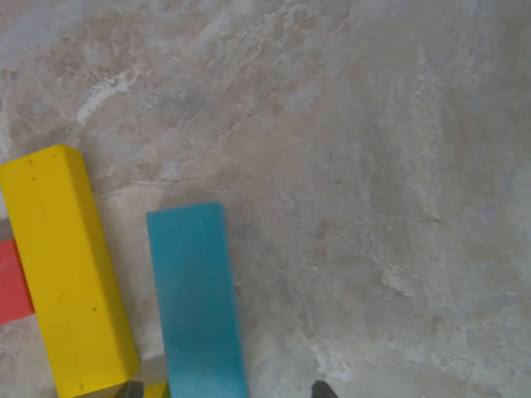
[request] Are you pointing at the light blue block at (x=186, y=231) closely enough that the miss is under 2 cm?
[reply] no
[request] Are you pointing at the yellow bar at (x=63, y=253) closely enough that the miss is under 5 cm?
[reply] no
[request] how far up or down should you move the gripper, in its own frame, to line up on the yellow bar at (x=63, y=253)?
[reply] 2.3 cm up
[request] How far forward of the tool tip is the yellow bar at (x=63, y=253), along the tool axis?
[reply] 4.0 cm
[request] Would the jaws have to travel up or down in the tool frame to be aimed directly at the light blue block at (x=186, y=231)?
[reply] up
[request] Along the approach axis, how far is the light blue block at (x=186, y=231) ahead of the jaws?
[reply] 4.1 cm
